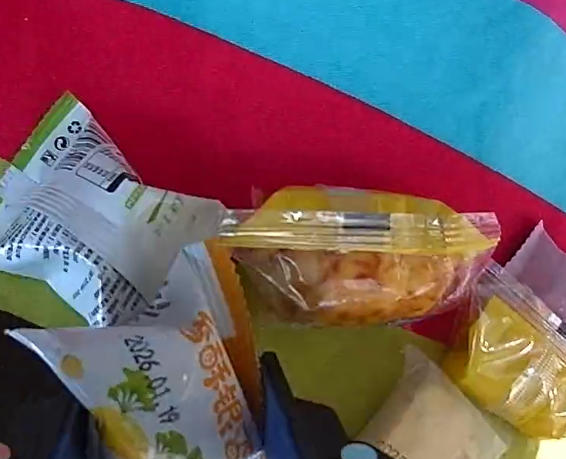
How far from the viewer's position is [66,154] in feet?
0.410

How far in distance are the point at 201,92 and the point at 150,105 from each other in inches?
0.67

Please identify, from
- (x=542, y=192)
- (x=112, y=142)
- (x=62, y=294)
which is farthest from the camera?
(x=542, y=192)

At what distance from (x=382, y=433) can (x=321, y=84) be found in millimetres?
109

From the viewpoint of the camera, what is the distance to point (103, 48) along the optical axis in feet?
0.456

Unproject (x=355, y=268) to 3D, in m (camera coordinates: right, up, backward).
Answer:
(0.019, -0.010, -0.122)

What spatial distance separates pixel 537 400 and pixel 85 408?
0.131 m

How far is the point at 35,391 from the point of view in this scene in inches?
4.42

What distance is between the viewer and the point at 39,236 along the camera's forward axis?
11.2cm

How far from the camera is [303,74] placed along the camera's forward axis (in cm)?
15.2

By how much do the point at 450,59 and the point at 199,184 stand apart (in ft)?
0.321

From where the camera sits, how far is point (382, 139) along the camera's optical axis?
0.158m

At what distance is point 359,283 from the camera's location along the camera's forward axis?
12.1cm

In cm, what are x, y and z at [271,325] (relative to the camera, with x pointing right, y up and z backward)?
(-0.3, -2.8, -14.0)

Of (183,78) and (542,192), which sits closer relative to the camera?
(183,78)

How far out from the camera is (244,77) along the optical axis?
0.490 ft

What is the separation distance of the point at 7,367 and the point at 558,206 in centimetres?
20.3

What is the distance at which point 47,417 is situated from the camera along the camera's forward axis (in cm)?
7.8

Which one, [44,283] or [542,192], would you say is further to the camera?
[542,192]

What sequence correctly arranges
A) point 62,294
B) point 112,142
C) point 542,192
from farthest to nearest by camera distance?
point 542,192, point 112,142, point 62,294

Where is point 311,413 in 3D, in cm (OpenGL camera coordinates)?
(0.7, -3.8, -9.4)

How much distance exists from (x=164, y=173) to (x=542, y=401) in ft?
0.464
